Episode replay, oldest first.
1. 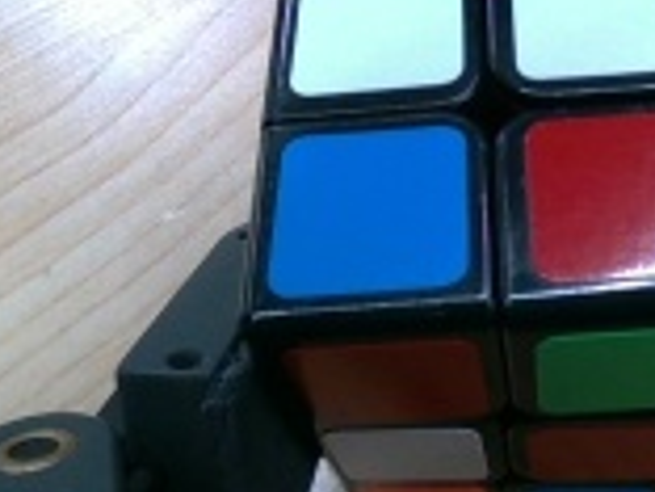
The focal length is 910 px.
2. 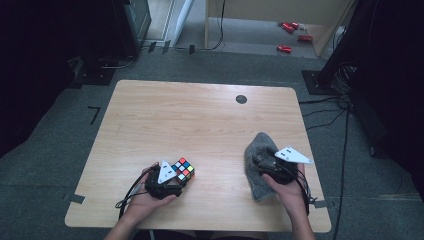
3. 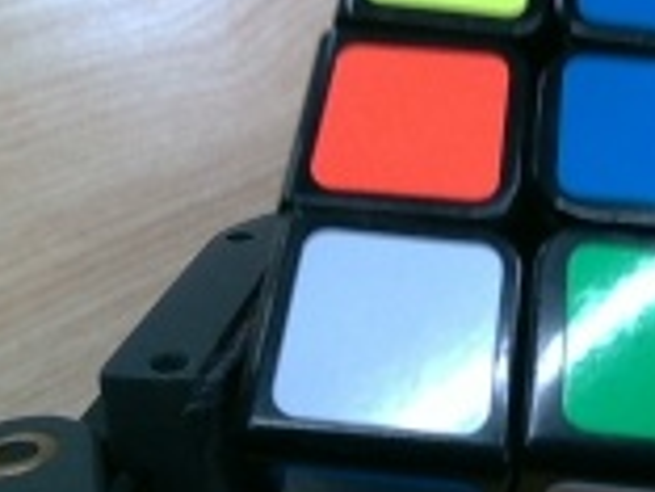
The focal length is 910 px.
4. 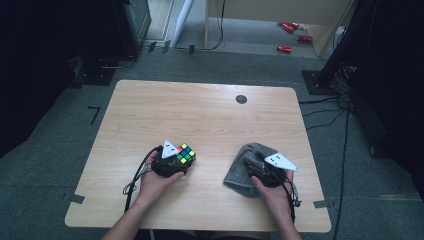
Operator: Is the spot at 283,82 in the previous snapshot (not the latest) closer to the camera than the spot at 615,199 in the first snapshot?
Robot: nope
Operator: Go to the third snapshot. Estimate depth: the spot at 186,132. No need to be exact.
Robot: 15 cm
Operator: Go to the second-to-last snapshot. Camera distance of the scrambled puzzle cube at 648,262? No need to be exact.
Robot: 6 cm
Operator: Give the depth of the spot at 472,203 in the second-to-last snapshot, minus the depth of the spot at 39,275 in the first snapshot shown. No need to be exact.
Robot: -8 cm
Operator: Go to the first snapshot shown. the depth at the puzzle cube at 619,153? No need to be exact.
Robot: 7 cm
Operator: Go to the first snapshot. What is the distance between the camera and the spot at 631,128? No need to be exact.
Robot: 7 cm
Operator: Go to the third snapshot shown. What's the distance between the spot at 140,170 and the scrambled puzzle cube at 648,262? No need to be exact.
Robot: 10 cm
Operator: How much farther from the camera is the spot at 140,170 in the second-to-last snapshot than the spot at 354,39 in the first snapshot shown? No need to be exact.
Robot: 7 cm
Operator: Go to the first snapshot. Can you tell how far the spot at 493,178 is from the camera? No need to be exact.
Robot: 7 cm
